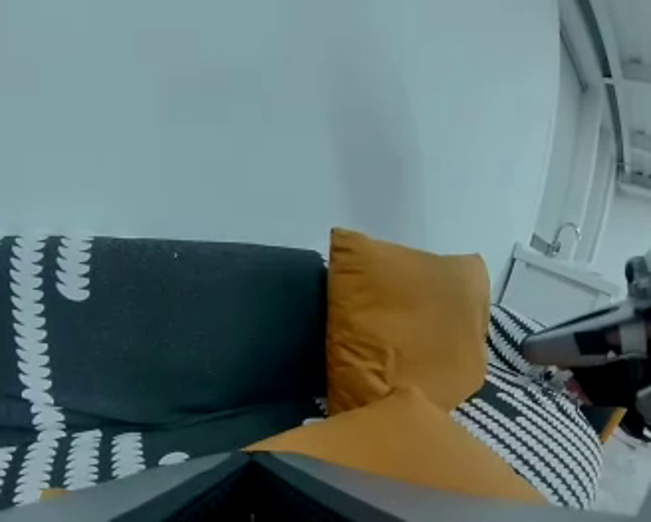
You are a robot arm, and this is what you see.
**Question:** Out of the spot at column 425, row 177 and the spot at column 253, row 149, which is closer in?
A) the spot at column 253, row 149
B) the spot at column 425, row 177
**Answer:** A) the spot at column 253, row 149

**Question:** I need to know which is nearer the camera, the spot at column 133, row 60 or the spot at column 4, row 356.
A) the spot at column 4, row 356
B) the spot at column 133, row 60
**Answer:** A) the spot at column 4, row 356

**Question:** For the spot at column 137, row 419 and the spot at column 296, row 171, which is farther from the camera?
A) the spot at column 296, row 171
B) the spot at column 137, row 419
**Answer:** A) the spot at column 296, row 171

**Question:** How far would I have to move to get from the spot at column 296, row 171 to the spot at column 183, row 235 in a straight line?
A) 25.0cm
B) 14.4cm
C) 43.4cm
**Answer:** A) 25.0cm

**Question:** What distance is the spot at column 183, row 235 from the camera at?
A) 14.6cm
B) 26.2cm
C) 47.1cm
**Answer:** C) 47.1cm

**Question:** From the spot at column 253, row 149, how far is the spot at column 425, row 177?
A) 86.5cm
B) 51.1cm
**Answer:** B) 51.1cm

